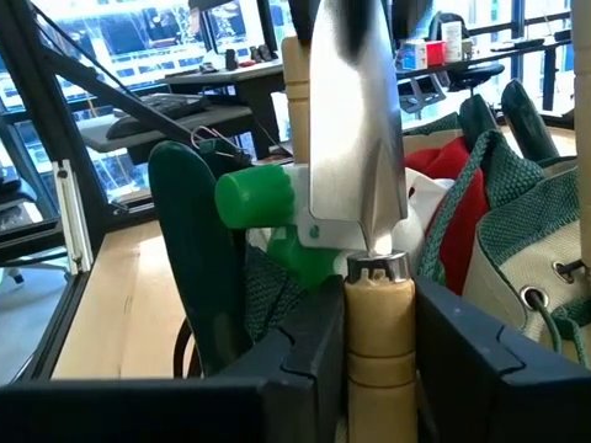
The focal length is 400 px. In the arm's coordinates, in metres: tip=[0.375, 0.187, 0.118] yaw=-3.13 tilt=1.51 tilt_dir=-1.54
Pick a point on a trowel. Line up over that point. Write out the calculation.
Trowel: pixel (356, 135)
Spot straight below the gripper: (384, 289)
Gap right in the picture: about 0.001 m
Gap up in the picture: about 0.010 m
Picture right, in the arm's axes = (cos(yaw), sin(yaw)) = (cos(-3.13), sin(-3.13)) = (-1.000, -0.012)
Picture up, in the arm's axes = (-sin(yaw), cos(yaw)) = (0.012, -1.000)
Move = gap right * picture right + gap up * picture up = 0.001 * (-1.000, -0.012) + 0.010 * (0.012, -1.000) = (-0.001, -0.010) m
Goal = tip + move = (0.375, 0.187) + (-0.001, -0.010) = (0.374, 0.177) m
Length of the move = sqrt((-0.001)^2 + (-0.010)^2) = 0.010 m
Lined up to begin with (within 0.02 m)? 0.010 < 0.02, so yes
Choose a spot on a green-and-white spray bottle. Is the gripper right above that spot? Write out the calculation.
Green-and-white spray bottle: pixel (266, 202)
Spot straight below the gripper: (384, 289)
Gap right in the picture: about -0.026 m
Gap up in the picture: about 0.009 m
Picture right, in the arm's axes = (cos(yaw), sin(yaw)) = (cos(-3.13), sin(-3.13)) = (-1.000, -0.012)
Picture up, in the arm's axes = (-sin(yaw), cos(yaw)) = (0.012, -1.000)
Move = gap right * picture right + gap up * picture up = -0.026 * (-1.000, -0.012) + 0.009 * (0.012, -1.000) = (0.026, -0.009) m
Goal = tip + move = (0.375, 0.187) + (0.026, -0.009) = (0.401, 0.178) m
Length of the move = sqrt(0.026^2 + (-0.009)^2) = 0.028 m
Lined up (within 0.02 m)? 0.028 >= 0.02, so no
